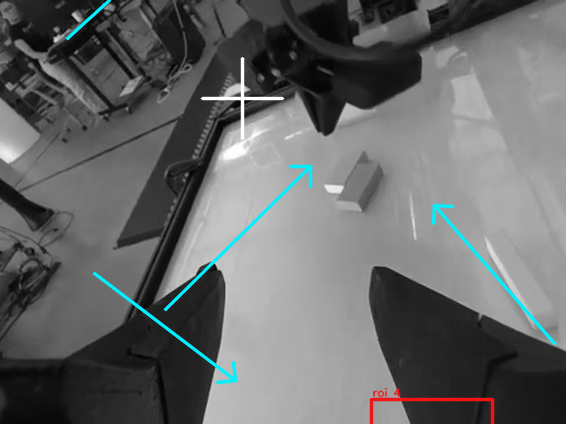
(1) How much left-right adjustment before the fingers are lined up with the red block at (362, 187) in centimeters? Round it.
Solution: right by 10
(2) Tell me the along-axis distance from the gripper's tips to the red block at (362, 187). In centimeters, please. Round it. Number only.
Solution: 31
